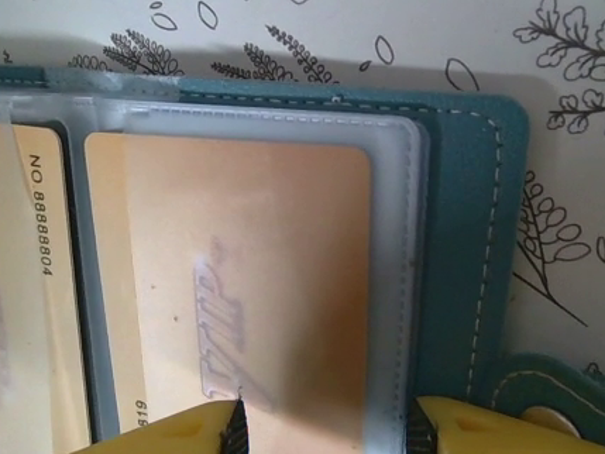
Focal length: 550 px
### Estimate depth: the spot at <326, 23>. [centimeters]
Somewhere near 8.9 centimeters.

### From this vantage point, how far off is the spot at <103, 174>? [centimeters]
The camera is 10.1 centimeters from the spot at <103, 174>.

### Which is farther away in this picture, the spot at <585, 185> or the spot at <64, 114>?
The spot at <64, 114> is further.

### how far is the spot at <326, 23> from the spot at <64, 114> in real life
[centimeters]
About 5.1 centimeters apart.

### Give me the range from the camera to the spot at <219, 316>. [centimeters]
Maybe 10.0 centimeters.

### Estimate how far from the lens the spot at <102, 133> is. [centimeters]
Looks like 9.9 centimeters.

